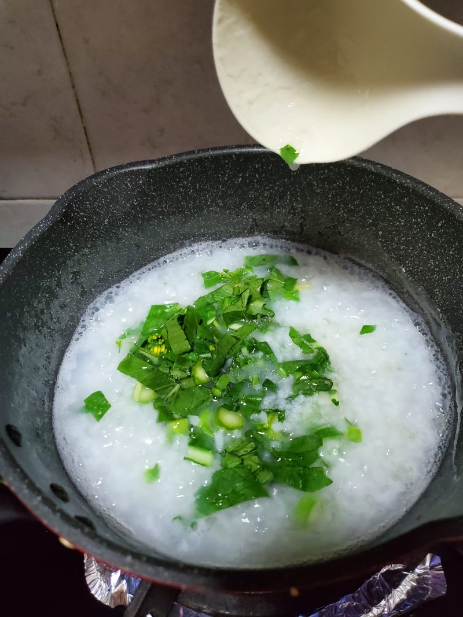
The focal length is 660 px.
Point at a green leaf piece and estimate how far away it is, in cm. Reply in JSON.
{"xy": [228, 490], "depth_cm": 30.0}
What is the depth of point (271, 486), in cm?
30.6
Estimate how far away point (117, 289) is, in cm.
38.6
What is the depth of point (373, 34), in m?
0.268
